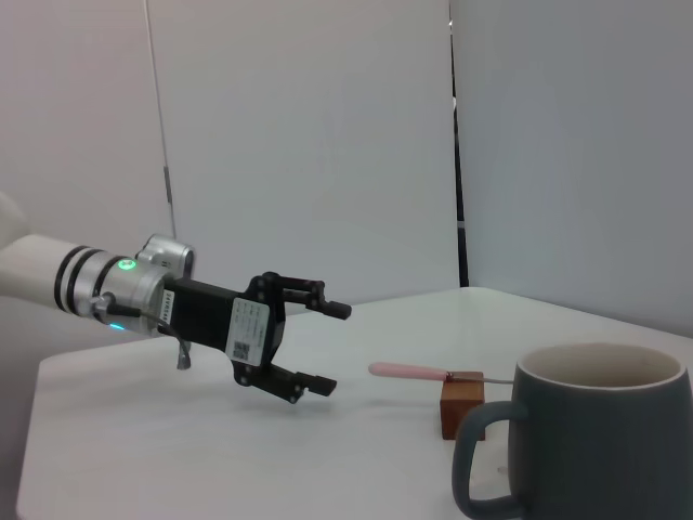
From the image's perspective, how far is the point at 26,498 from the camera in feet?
1.366

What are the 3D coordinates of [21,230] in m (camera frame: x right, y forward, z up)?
(-0.282, 0.561, 0.026)

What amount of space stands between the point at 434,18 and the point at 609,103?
0.963 feet

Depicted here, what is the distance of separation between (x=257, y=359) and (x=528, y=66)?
528 mm

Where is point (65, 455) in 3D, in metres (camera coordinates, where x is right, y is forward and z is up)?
(-0.209, 0.480, -0.141)

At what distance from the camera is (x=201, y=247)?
0.824 m

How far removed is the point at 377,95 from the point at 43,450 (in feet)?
1.950

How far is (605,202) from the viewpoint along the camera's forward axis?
746 mm

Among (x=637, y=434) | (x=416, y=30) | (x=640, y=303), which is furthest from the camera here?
(x=416, y=30)

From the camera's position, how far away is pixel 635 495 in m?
0.299

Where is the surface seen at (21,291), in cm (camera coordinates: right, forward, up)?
(-27.1, 53.9, -2.5)

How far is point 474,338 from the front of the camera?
71.5 centimetres

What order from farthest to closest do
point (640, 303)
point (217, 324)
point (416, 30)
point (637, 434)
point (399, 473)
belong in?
point (416, 30)
point (640, 303)
point (217, 324)
point (399, 473)
point (637, 434)

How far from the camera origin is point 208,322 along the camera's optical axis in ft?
1.678

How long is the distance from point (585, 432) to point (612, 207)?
493 mm

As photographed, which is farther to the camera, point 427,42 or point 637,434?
point 427,42

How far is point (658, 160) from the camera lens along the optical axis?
2.224 ft

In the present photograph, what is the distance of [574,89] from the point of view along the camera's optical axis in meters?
0.757

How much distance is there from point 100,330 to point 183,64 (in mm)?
334

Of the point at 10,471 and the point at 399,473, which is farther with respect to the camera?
the point at 10,471

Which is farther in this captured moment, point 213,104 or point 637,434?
point 213,104

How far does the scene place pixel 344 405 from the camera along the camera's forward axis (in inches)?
21.22

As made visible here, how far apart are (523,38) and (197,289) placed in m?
0.536
